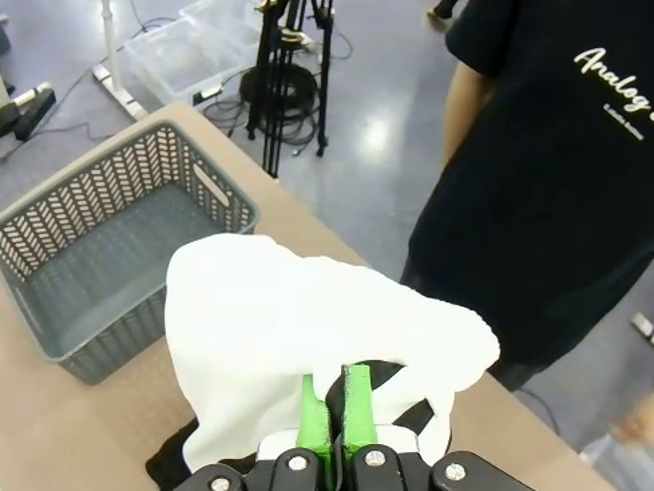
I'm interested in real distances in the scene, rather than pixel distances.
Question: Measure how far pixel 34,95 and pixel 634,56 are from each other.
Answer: about 2325mm

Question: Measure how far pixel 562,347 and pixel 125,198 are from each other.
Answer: about 696mm

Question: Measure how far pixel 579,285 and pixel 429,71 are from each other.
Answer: about 2133mm

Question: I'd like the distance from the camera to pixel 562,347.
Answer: about 669mm

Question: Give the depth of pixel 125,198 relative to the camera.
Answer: about 682mm

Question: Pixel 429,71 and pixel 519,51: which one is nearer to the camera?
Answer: pixel 519,51

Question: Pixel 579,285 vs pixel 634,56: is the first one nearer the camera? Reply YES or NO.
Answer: NO

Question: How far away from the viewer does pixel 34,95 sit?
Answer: about 1907mm

